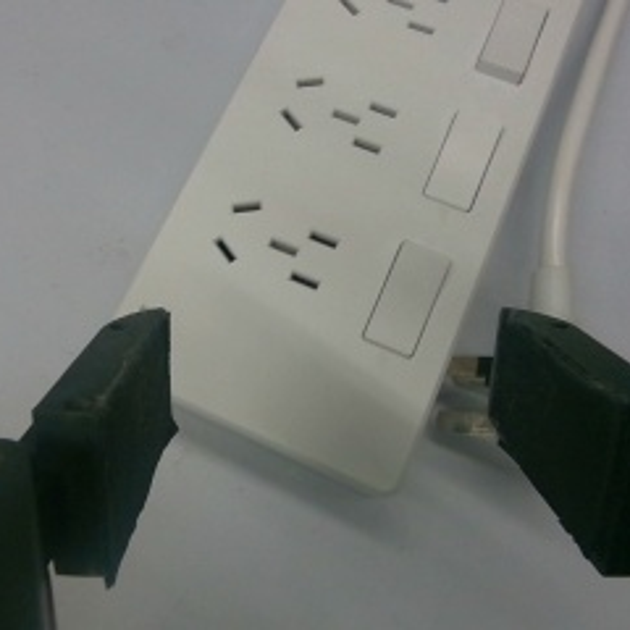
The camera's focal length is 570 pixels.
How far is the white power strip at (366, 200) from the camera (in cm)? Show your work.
Real size: about 8.3 cm
Opposite edges: (212, 137), (487, 249)
Size in the image = sqrt((487 - 212)^2 + (249 - 137)^2) = 297 px
Distance from the camera = focal length * real size / size in the image = 570 * 8.3 / 297 = 15.9 cm
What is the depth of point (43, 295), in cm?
18.2
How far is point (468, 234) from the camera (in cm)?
15.2
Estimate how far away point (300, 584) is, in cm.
15.4
